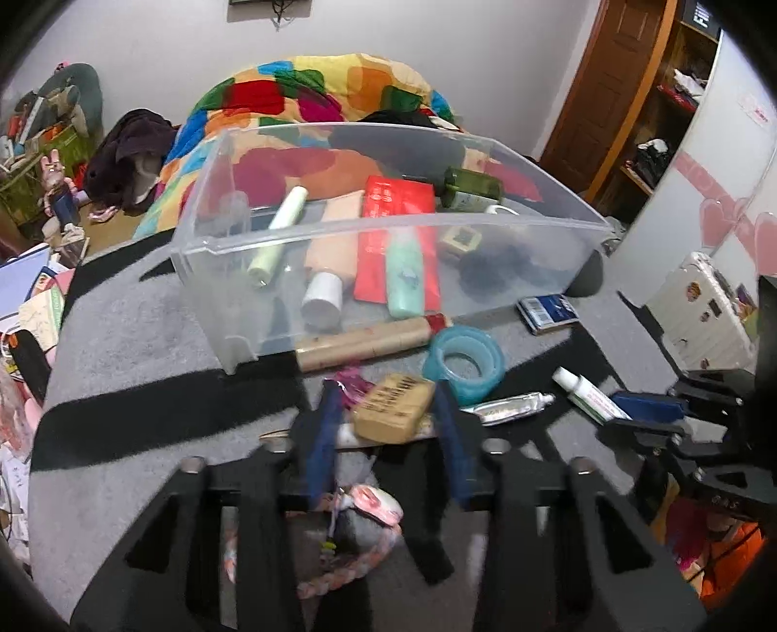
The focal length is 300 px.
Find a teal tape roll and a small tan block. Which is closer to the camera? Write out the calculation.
Teal tape roll: pixel (464, 364), depth ≈ 15.6 cm
Small tan block: pixel (393, 413), depth ≈ 10.6 cm
Comparison: 10.6 < 15.6
Answer: small tan block
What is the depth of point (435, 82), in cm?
142.8
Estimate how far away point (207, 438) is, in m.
0.106
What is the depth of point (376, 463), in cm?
11.5
